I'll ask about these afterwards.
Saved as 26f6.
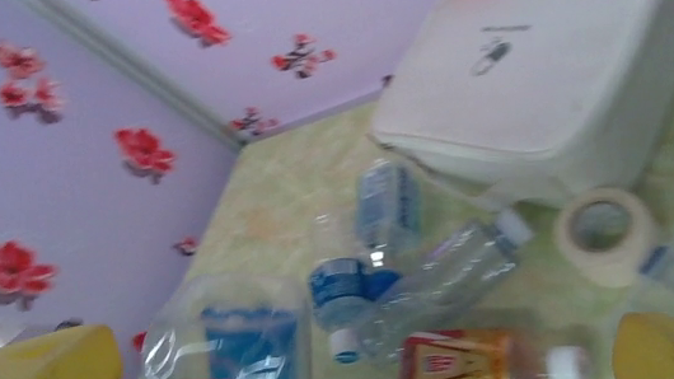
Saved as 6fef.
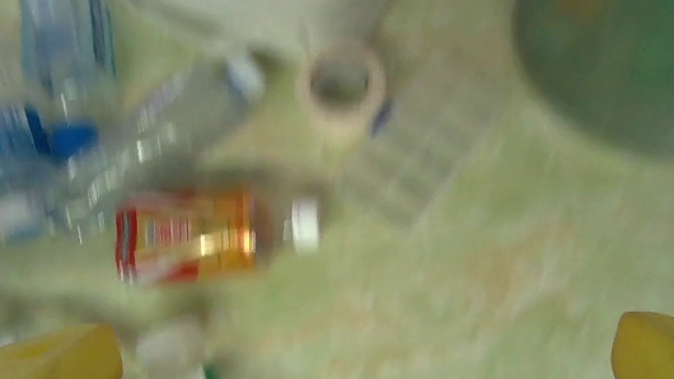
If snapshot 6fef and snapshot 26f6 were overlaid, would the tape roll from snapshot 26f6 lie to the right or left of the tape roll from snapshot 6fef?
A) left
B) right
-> B
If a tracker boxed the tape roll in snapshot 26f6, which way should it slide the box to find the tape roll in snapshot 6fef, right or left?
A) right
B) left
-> B
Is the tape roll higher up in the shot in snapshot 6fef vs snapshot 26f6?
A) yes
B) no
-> A
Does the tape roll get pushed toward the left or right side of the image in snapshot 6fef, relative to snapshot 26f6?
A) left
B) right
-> A
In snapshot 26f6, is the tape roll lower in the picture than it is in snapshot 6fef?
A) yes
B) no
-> A
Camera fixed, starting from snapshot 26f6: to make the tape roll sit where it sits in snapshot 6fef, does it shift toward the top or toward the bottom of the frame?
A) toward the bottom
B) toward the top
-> B
